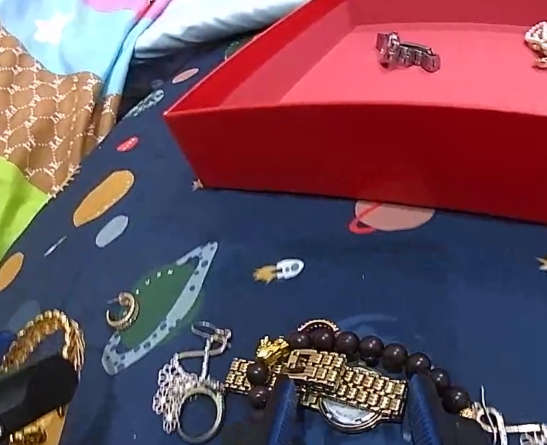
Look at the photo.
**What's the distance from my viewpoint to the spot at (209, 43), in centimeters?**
45.0

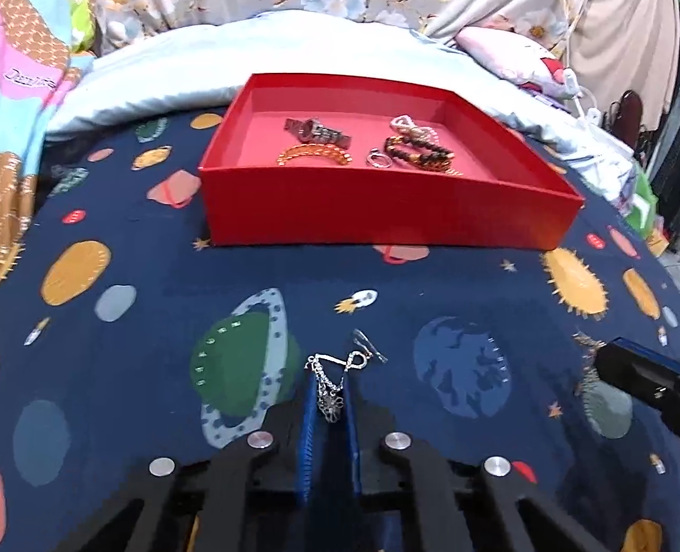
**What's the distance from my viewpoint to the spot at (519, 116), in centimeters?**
41.2

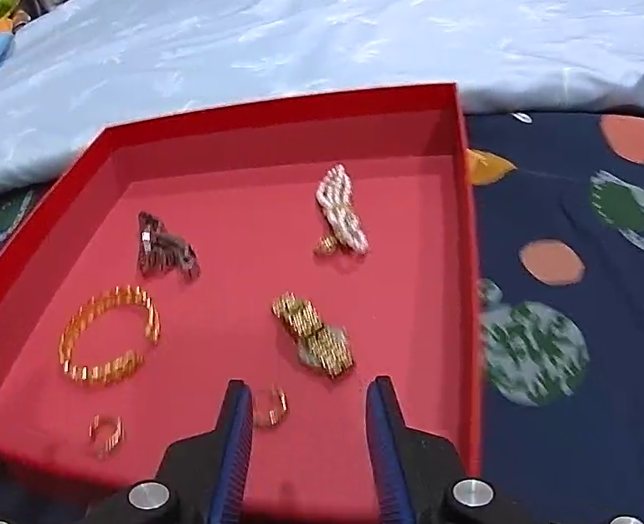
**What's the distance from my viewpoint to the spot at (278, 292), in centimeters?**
25.4

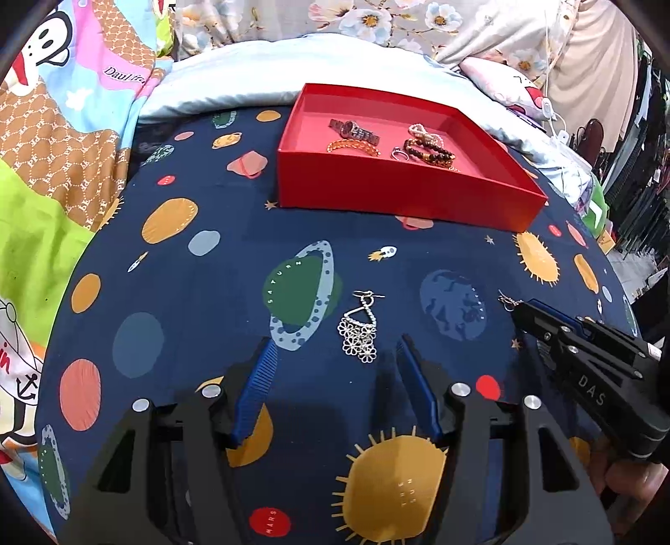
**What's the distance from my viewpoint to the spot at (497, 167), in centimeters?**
24.6

